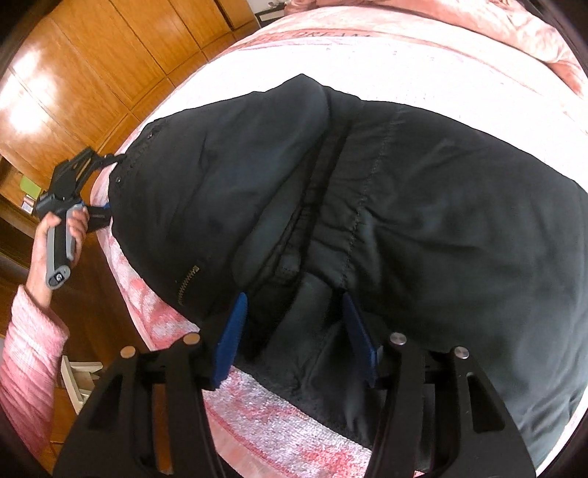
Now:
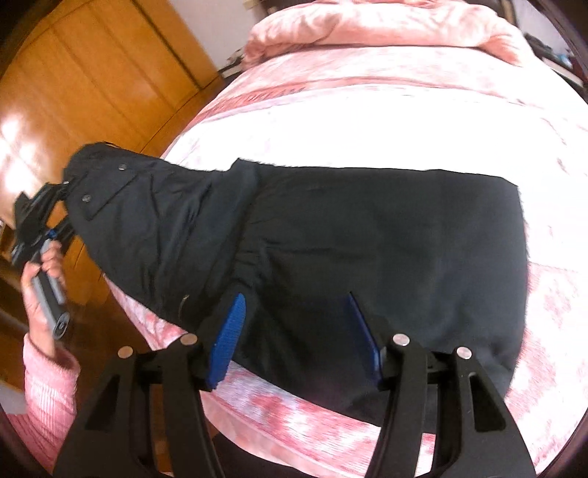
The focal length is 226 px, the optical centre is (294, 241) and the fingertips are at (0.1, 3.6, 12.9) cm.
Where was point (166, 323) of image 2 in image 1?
[158, 300]
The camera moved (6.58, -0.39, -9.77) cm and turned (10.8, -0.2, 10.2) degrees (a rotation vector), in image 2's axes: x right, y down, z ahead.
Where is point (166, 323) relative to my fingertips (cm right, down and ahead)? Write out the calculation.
Same point in image 1: (158, 300)
Lens distortion: too large to triangulate
Depth by eye ≈ 26.9 cm
Right of the camera ≈ -18.2 cm
Down from the camera ≈ 11.7 cm
From the fingertips = (right, down, depth) − fingertips = (-18.2, 11.7, 26.9) − (0.1, 3.6, 12.9) = (-18.3, 8.1, 14.0) cm
Between the fingers? no
